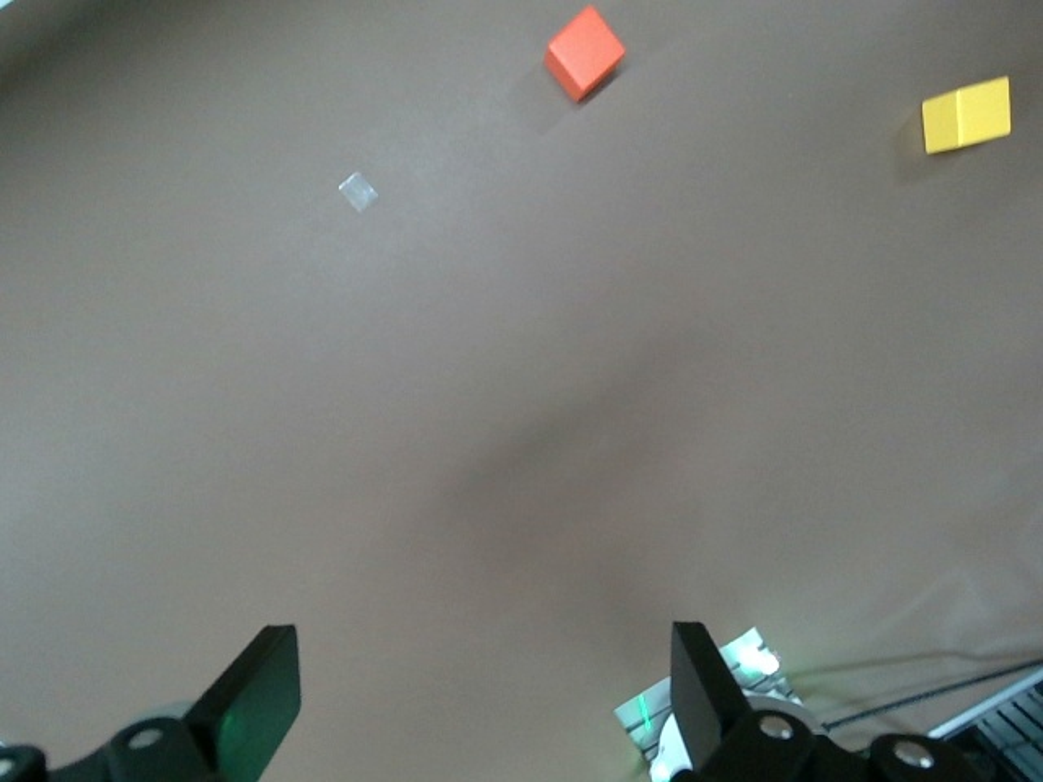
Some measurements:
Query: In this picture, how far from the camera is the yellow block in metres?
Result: It's roughly 0.590 metres from the lens.
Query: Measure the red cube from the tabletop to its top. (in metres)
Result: It's 0.046 metres tall.
